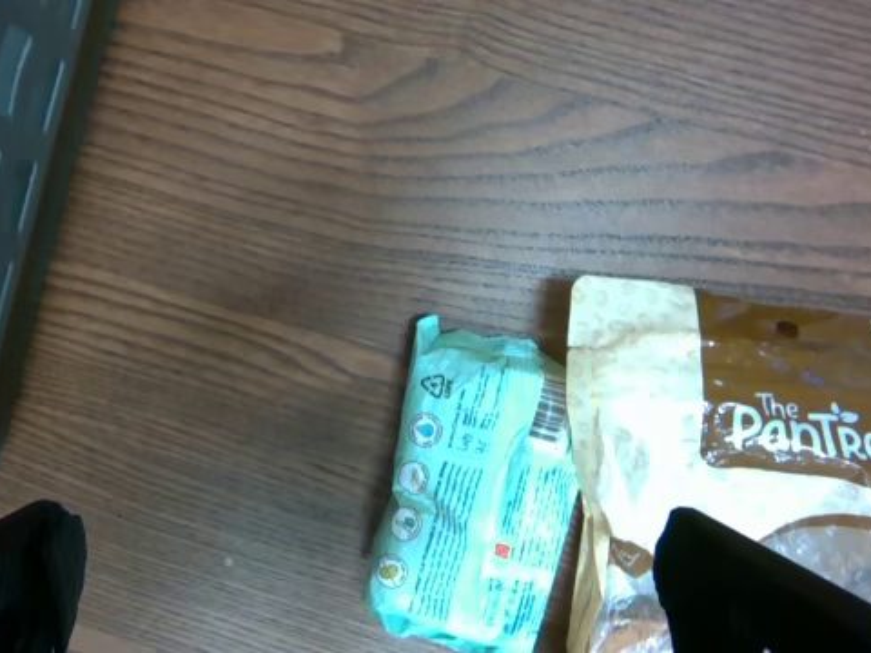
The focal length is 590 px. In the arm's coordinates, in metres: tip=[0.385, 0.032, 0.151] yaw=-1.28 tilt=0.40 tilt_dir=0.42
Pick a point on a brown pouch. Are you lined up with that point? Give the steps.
Brown pouch: at (755, 409)
Where the gripper would land: (380, 386)
Error right in the picture ≈ 0.128 m
Error up in the picture ≈ 0.002 m
Picture right, in the arm's axes = (cos(yaw), sin(yaw)) = (cos(-1.28), sin(-1.28)) = (0.287, -0.958)
Picture up, in the arm's axes = (-sin(yaw), cos(yaw)) = (0.958, 0.287)
Move = error right × picture right + error up × picture up = 0.128 × (0.287, -0.958) + 0.002 × (0.958, 0.287) = (0.039, -0.122) m
New position = tip + move = (0.385, 0.032) + (0.039, -0.122) = (0.424, -0.090) m
Distance to move = √(0.039² + (-0.122)²) = 0.128 m
Lined up (within 0.02 m)? 0.128 ≥ 0.02, so no
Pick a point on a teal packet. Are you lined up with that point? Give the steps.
Teal packet: at (474, 528)
Where the gripper would land: (380, 386)
Error right in the picture ≈ 0.037 m
Error up in the picture ≈ -0.050 m
Picture right, in the arm's axes = (cos(yaw), sin(yaw)) = (cos(-1.28), sin(-1.28)) = (0.287, -0.958)
Picture up, in the arm's axes = (-sin(yaw), cos(yaw)) = (0.958, 0.287)
Move = error right × picture right + error up × picture up = 0.037 × (0.287, -0.958) + (-0.050) × (0.958, 0.287) = (-0.037, -0.050) m
New position = tip + move = (0.385, 0.032) + (-0.037, -0.050) = (0.348, -0.018) m
Distance to move = √((-0.037)² + (-0.050)²) = 0.062 m
Lined up (within 0.02 m)? 0.062 ≥ 0.02, so no
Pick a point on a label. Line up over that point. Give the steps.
Label: at (808, 407)
Where the gripper would land: (380, 386)
Error right in the picture ≈ 0.145 m
Error up in the picture ≈ 0.003 m
Picture right, in the arm's axes = (cos(yaw), sin(yaw)) = (cos(-1.28), sin(-1.28)) = (0.287, -0.958)
Picture up, in the arm's axes = (-sin(yaw), cos(yaw)) = (0.958, 0.287)
Move = error right × picture right + error up × picture up = 0.145 × (0.287, -0.958) + 0.003 × (0.958, 0.287) = (0.044, -0.138) m
New position = tip + move = (0.385, 0.032) + (0.044, -0.138) = (0.429, -0.106) m
Distance to move = √(0.044² + (-0.138)²) = 0.145 m
Lined up to begin with (within 0.02 m)? 0.145 ≥ 0.02, so no
